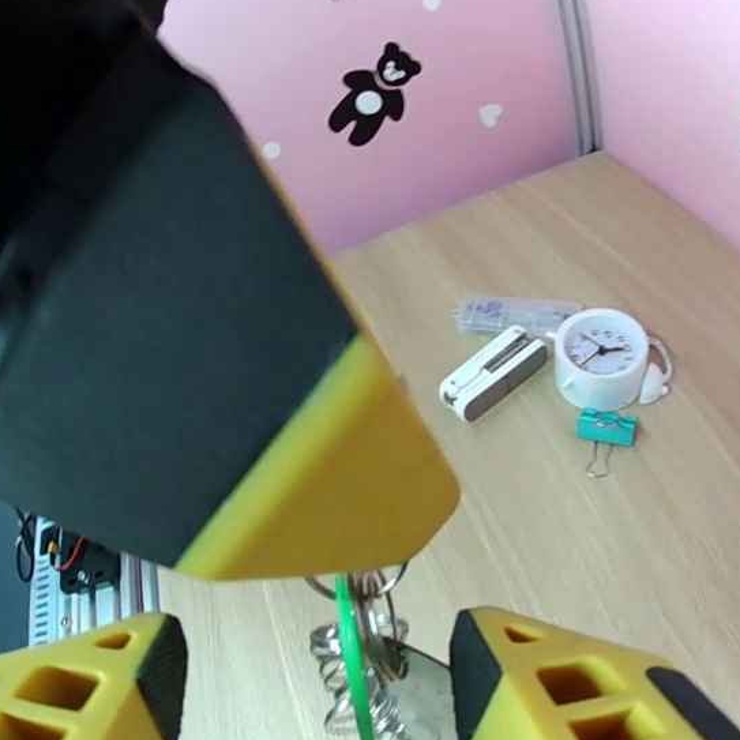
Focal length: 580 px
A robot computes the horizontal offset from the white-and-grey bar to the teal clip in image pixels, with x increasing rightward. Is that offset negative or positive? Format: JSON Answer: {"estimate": "positive"}
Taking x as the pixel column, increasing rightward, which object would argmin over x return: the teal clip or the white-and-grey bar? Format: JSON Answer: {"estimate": "the white-and-grey bar"}
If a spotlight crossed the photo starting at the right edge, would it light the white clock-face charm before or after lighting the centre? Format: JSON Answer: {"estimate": "before"}
